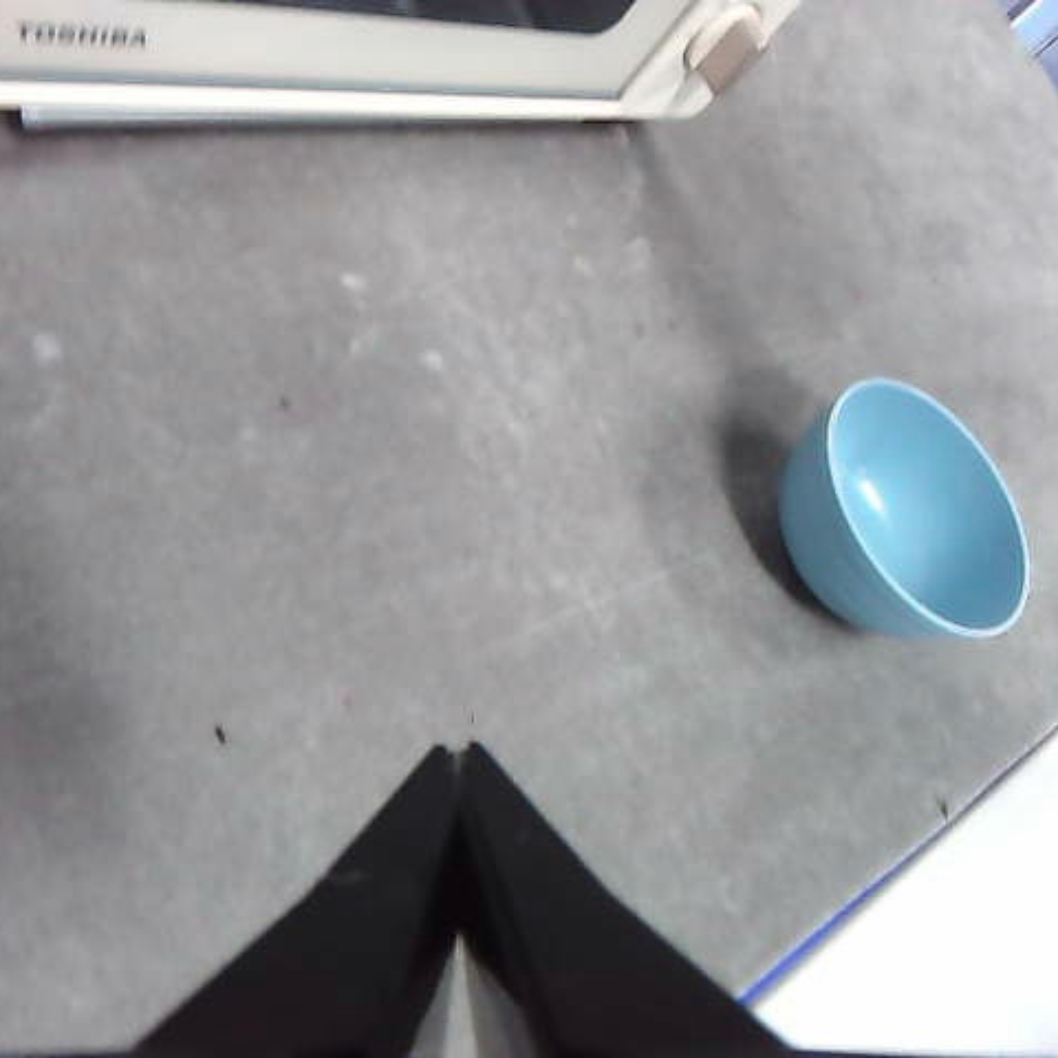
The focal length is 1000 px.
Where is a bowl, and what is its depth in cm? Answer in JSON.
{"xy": [907, 508], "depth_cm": 49.6}
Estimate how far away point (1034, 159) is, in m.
0.81
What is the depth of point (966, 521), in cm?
47.8
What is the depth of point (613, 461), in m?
0.44
